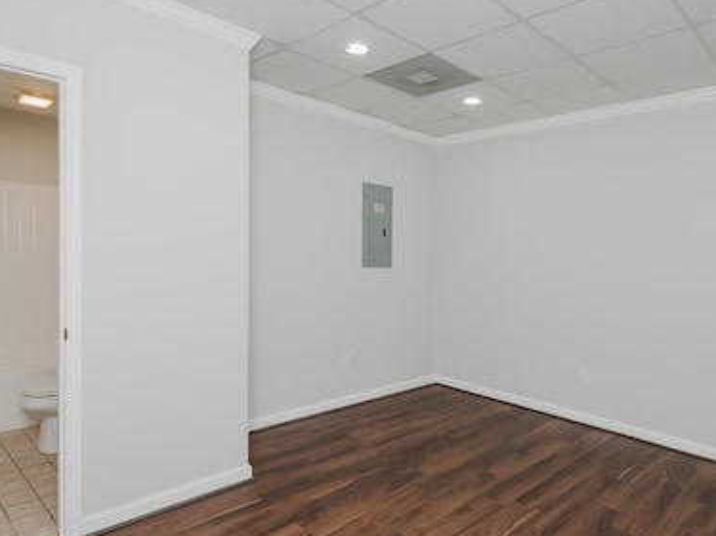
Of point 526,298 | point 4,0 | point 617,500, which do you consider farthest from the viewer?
point 526,298

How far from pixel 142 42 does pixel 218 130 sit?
548 mm

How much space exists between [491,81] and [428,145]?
1.74 metres

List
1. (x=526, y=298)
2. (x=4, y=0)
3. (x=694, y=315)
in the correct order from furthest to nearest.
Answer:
(x=526, y=298) → (x=694, y=315) → (x=4, y=0)

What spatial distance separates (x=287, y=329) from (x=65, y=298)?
1.93 metres

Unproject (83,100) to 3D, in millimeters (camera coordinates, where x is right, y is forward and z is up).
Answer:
(-1270, 2339, 774)

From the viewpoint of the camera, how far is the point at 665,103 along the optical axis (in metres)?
3.73

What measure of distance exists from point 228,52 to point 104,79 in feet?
2.36

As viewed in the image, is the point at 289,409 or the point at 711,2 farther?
the point at 289,409

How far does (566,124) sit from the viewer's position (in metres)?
4.28

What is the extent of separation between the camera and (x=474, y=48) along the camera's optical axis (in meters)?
2.99

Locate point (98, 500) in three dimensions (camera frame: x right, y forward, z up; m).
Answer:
(-1.25, 2.40, -1.12)

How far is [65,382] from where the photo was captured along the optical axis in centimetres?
233

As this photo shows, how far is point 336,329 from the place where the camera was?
4.42 m

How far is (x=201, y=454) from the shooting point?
278 cm

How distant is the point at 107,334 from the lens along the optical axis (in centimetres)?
241

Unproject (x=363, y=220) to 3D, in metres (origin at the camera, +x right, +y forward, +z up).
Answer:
(0.05, 4.60, 0.43)

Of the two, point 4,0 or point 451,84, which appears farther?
point 451,84

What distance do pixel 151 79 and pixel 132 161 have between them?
440 mm

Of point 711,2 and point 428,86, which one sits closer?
point 711,2

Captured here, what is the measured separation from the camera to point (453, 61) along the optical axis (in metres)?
3.21

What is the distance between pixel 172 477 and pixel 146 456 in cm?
21

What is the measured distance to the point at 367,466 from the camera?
3244 mm
